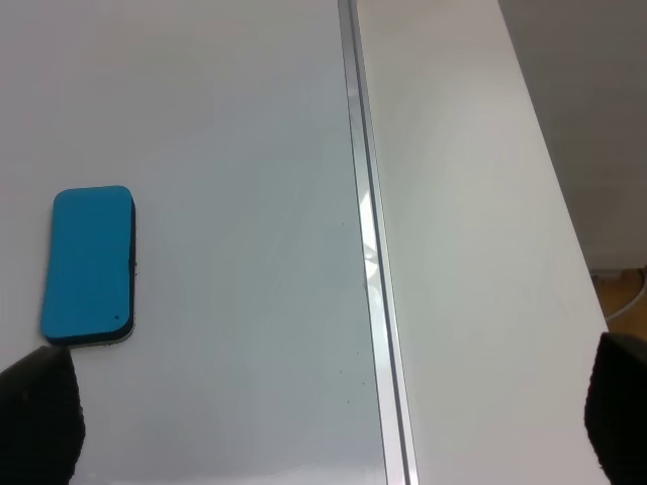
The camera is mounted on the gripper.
Q1. Side of the eraser at x=89, y=265 with respect to the end effector: left or right?
A1. The eraser at x=89, y=265? left.

Q2. How far forward of the tool tip is the eraser at x=89, y=265, along the tool axis?
A2. 30.1 cm along the approach axis.

